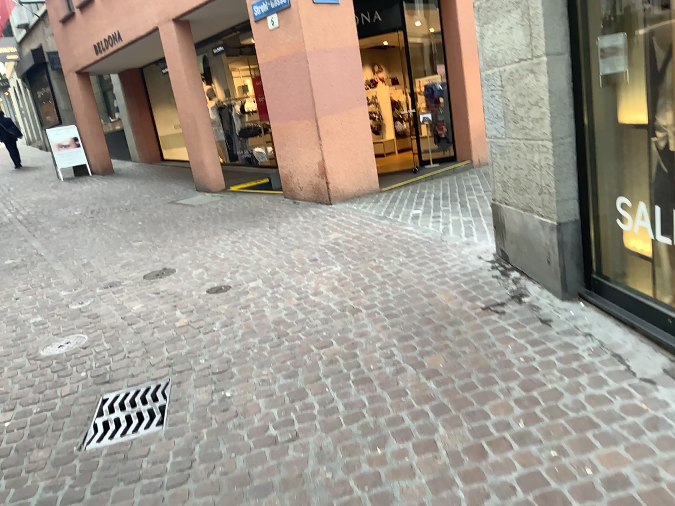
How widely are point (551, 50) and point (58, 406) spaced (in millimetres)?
3199

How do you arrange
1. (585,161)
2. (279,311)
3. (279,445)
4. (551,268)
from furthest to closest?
1. (279,311)
2. (551,268)
3. (585,161)
4. (279,445)

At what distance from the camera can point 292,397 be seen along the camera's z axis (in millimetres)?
2701

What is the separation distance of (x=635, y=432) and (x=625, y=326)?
0.86 m

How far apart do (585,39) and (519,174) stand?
2.81 ft

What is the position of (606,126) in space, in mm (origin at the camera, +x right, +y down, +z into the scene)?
(1388, -640, 2828)

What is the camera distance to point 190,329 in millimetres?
3744

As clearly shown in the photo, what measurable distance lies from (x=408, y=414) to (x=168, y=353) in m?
1.68

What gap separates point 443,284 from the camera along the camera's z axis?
12.4 ft

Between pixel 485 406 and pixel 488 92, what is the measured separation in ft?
7.23

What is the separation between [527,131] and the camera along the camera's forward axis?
327cm

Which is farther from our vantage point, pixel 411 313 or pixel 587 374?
pixel 411 313

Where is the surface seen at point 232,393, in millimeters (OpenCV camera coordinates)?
(-507, 711, 2854)

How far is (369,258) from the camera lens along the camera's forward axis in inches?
179

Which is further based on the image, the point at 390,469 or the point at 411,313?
the point at 411,313

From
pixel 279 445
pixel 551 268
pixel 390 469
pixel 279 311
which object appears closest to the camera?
pixel 390 469

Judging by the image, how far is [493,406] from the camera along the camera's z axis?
2.36 metres

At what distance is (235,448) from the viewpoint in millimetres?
2385

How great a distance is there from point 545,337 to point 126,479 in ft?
6.81

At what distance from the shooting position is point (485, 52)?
3627mm

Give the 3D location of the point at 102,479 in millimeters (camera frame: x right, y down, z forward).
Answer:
(-944, 934, 2311)

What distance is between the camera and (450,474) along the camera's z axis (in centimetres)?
201
